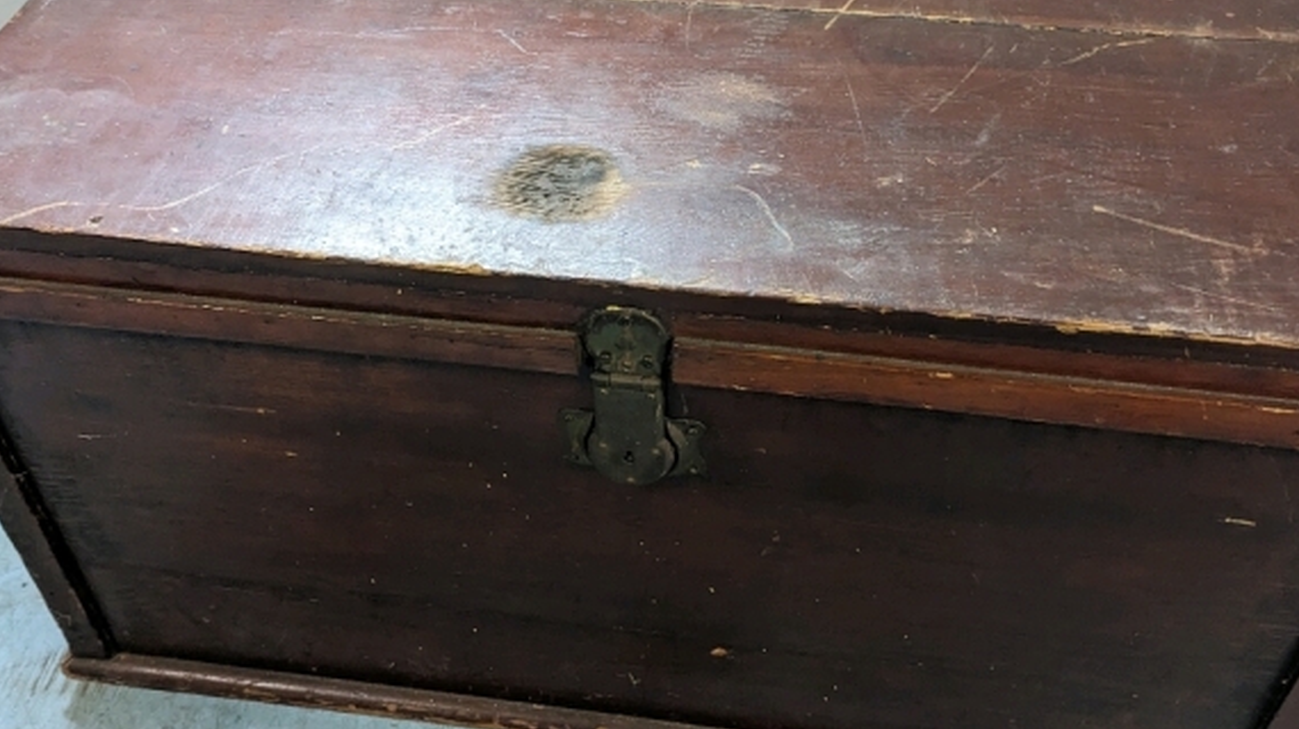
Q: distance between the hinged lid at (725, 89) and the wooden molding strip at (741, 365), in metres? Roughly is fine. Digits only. 0.19
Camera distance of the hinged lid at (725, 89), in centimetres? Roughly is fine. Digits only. 96
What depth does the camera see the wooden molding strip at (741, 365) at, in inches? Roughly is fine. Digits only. 34
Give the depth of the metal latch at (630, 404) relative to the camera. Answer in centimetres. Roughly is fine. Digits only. 89
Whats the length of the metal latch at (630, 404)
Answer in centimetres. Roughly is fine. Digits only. 10
